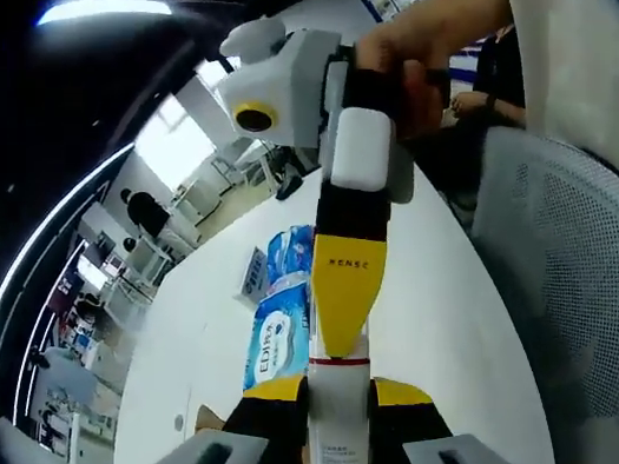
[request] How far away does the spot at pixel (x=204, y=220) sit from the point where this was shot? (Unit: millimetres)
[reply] about 4411 mm
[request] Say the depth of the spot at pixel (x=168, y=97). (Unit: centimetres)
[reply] about 363.7 cm
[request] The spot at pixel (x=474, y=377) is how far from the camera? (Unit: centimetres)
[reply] about 16.9 cm
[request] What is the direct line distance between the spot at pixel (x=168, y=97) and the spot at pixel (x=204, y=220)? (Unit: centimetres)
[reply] about 258.8 cm
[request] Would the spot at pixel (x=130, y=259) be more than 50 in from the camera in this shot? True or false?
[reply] true
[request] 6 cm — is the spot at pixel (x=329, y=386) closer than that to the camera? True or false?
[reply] false
